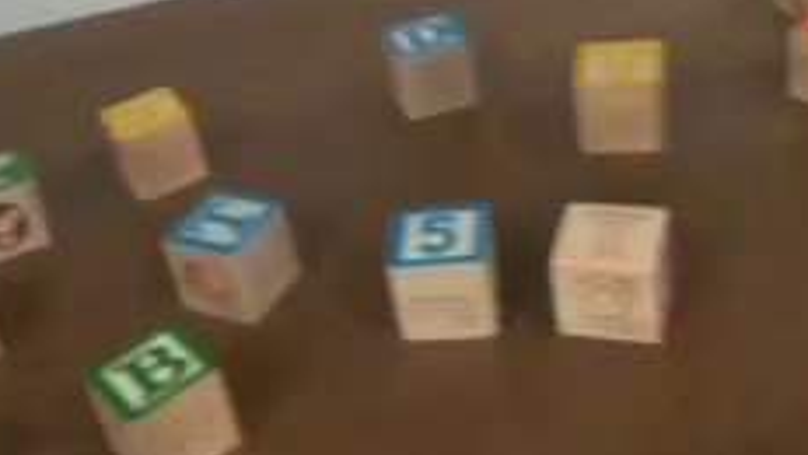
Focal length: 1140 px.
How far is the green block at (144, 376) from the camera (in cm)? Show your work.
True span ≈ 3.0 cm
Opposite edges: (108, 401), (198, 341)
Apparent span = √((198 − 108)² + (401 − 341)²) = 108 px
Distance from the camera = focal length × true span / apparent span = 1140 × 3.0 / 108 = 31.7 cm
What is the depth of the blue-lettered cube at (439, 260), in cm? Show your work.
True span ≈ 4.0 cm
Opposite edges: (436, 208), (445, 337)
Apparent span = √((445 − 436)² + (337 − 208)²) = 129 px
Distance from the camera = focal length × true span / apparent span = 1140 × 4.0 / 129 = 35.3 cm
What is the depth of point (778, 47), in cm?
46.3
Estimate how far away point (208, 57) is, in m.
0.555
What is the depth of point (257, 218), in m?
0.377
